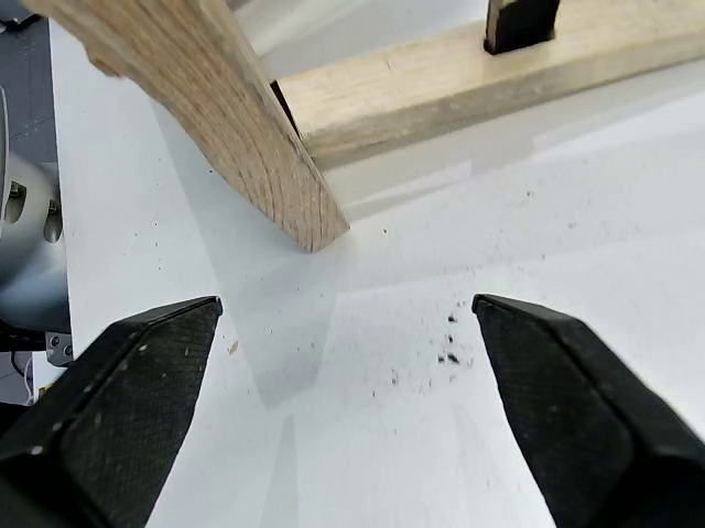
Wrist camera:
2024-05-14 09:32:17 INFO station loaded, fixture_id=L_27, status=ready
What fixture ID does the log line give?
L_27
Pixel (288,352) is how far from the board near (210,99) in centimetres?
10.6 centimeters
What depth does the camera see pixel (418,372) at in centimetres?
14.5 centimeters
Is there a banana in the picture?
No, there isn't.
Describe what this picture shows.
Two black gripper fingers reach over a white surface scattered with dark specks, with pieces of wood joined together at the top.
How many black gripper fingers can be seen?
There are two black gripper fingers.
